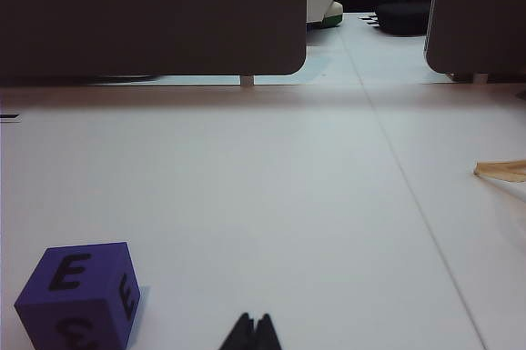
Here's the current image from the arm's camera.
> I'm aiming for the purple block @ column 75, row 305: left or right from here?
Left, I think.
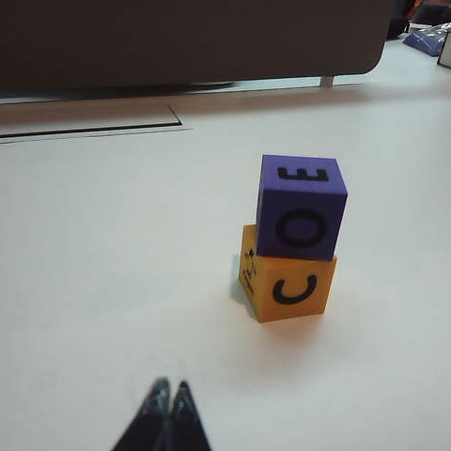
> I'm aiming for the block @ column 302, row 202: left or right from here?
Right, I think.
